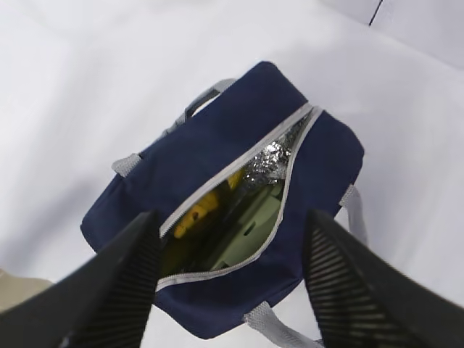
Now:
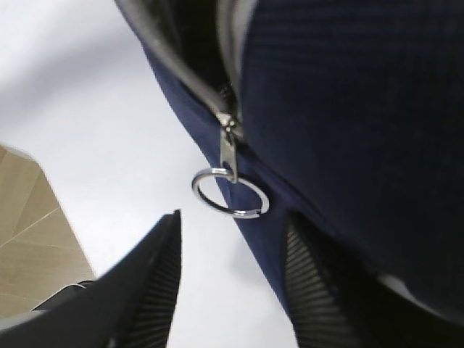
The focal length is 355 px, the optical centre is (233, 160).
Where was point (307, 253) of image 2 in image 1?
on the gripper
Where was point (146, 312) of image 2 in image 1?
on the gripper
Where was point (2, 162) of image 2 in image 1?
out of view
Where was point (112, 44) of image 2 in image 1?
[61, 166]
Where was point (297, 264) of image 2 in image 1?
on the gripper
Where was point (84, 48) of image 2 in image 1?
[44, 174]
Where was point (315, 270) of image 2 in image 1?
on the gripper
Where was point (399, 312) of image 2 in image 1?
on the gripper
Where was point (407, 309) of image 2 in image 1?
on the gripper
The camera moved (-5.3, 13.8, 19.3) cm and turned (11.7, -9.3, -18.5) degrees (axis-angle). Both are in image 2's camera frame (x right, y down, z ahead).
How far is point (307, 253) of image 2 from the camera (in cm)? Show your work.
In image 1: it moves with the camera, so can't triangulate
Estimated depth ≈ 8.9 cm
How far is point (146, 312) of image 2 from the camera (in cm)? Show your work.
In image 1: it moves with the camera, so can't triangulate
Estimated depth ≈ 7.6 cm
